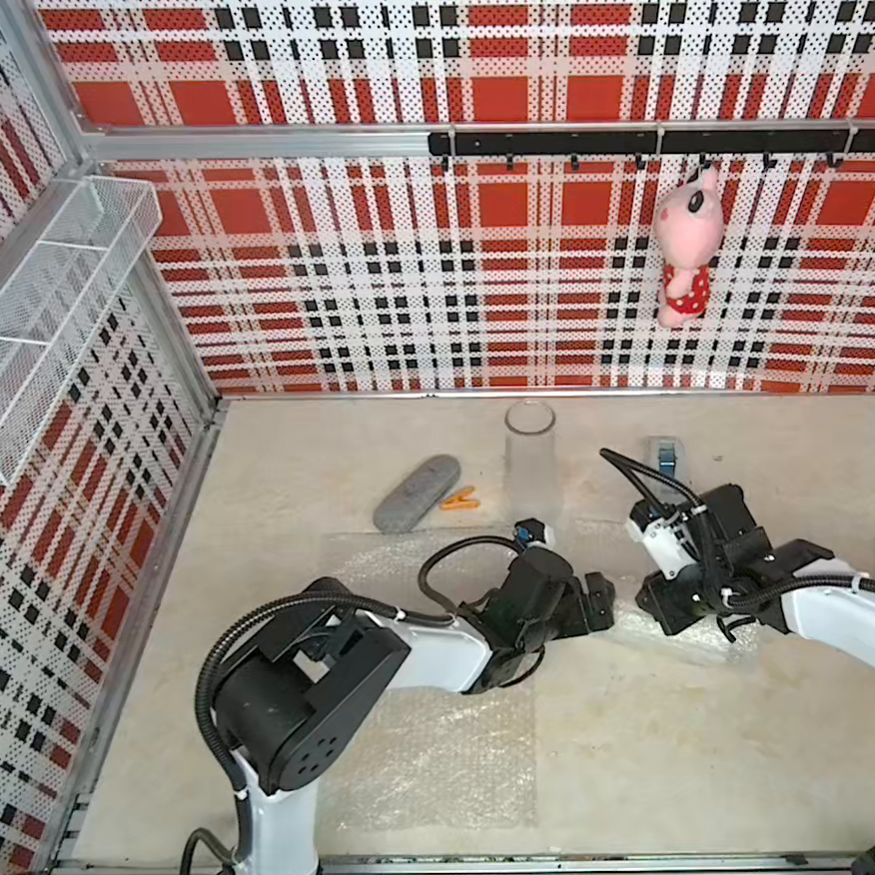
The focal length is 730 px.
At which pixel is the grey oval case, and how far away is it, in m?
(417, 491), 1.074 m
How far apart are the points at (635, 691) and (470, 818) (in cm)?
24.7
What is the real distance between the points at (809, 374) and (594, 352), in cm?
36.9
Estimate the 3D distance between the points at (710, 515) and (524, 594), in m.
0.202
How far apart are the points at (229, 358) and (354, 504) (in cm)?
35.6
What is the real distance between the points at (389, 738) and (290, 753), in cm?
41.3
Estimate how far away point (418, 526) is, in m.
1.056
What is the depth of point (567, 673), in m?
0.918
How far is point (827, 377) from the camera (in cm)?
124.8
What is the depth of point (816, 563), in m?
0.642
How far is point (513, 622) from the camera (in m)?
0.753
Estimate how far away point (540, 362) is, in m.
1.264
